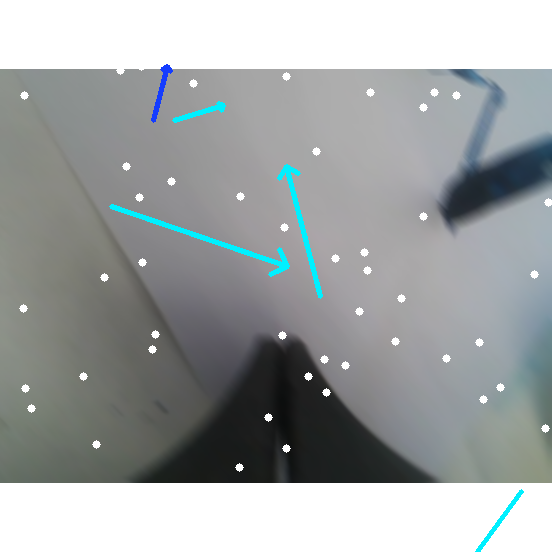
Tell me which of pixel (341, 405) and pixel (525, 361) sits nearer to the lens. pixel (341, 405)
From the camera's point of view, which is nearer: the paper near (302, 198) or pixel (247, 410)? pixel (247, 410)
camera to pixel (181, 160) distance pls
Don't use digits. fourteen centimetres
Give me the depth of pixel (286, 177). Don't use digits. sixteen centimetres
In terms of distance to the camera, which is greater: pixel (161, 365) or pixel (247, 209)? pixel (247, 209)
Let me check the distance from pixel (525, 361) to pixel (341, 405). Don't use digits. fourteen centimetres
